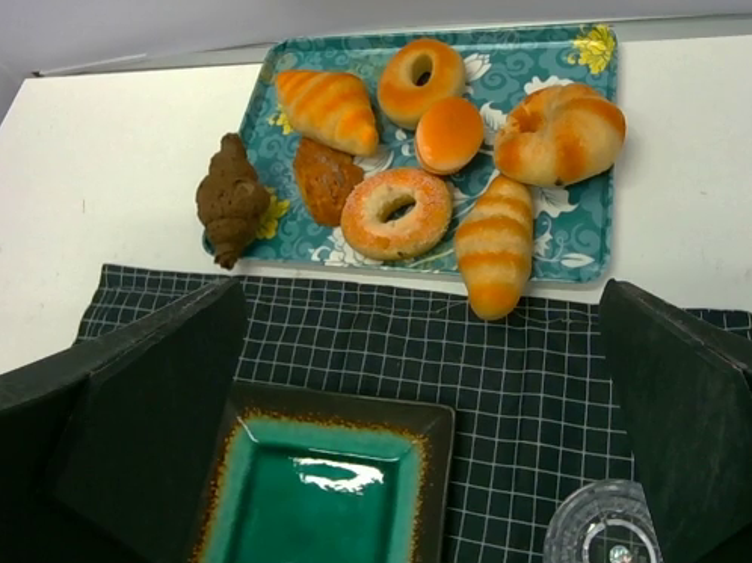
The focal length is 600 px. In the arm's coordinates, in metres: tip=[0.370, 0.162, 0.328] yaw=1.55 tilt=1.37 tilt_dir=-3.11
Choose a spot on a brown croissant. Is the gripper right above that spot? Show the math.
Brown croissant: at (233, 198)
Spot straight below the gripper: (535, 450)
Error right in the image ≈ -0.244 m
Error up in the image ≈ 0.212 m
Image right, in the arm's axes = (cos(yaw), sin(yaw)) = (cos(1.55), sin(1.55)) = (0.021, 1.000)
Image up, in the arm's axes = (-sin(yaw), cos(yaw)) = (-1.000, 0.021)
Move = error right · image right + error up · image up = -0.244 · (0.021, 1.000) + 0.212 · (-1.000, 0.021) = (-0.217, -0.240) m
New position = tip + move = (0.370, 0.162) + (-0.217, -0.240) = (0.153, -0.078) m
Distance to move = √((-0.217)² + (-0.240)²) = 0.324 m
Lined up (within 0.02 m)? 0.324 ≥ 0.02, so no
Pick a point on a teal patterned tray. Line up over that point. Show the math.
Teal patterned tray: at (577, 225)
Spot straight below the gripper: (535, 450)
Error right in the image ≈ 0.049 m
Error up in the image ≈ 0.174 m
Image right, in the arm's axes = (cos(yaw), sin(yaw)) = (cos(1.55), sin(1.55)) = (0.021, 1.000)
Image up, in the arm's axes = (-sin(yaw), cos(yaw)) = (-1.000, 0.021)
Move = error right · image right + error up · image up = 0.049 · (0.021, 1.000) + 0.174 · (-1.000, 0.021) = (-0.173, 0.053) m
New position = tip + move = (0.370, 0.162) + (-0.173, 0.053) = (0.197, 0.215) m
Distance to move = √((-0.173)² + 0.053²) = 0.181 m
Lined up before moving (within 0.02 m)? 0.181 ≥ 0.02, so no
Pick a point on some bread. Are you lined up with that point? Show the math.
Bread: at (559, 135)
Spot straight below the gripper: (535, 450)
Error right in the image ≈ 0.043 m
Error up in the image ≈ 0.224 m
Image right, in the arm's axes = (cos(yaw), sin(yaw)) = (cos(1.55), sin(1.55)) = (0.021, 1.000)
Image up, in the arm's axes = (-sin(yaw), cos(yaw)) = (-1.000, 0.021)
Move = error right · image right + error up · image up = 0.043 · (0.021, 1.000) + 0.224 · (-1.000, 0.021) = (-0.223, 0.048) m
New position = tip + move = (0.370, 0.162) + (-0.223, 0.048) = (0.147, 0.210) m
Distance to move = √((-0.223)² + 0.048²) = 0.228 m
Lined up (within 0.02 m)? 0.228 ≥ 0.02, so no
